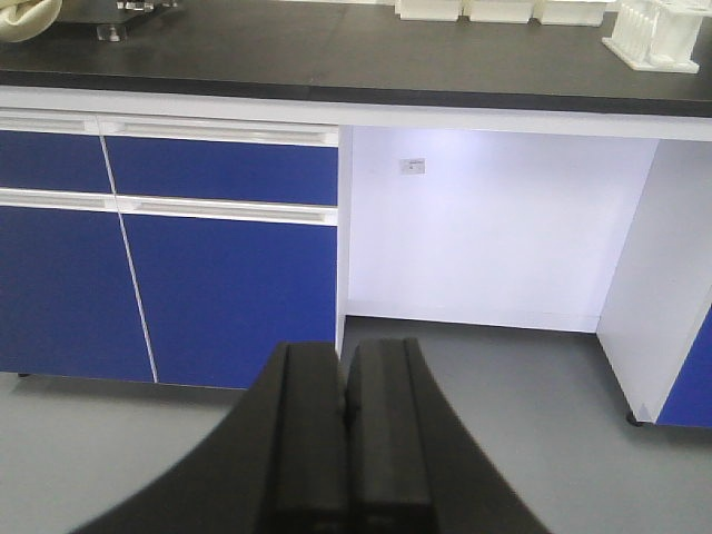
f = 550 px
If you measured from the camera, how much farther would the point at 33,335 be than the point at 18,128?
~0.245 m
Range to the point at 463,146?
~1.191 m
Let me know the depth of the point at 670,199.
~1.079 m
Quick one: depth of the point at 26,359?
~1.198 m
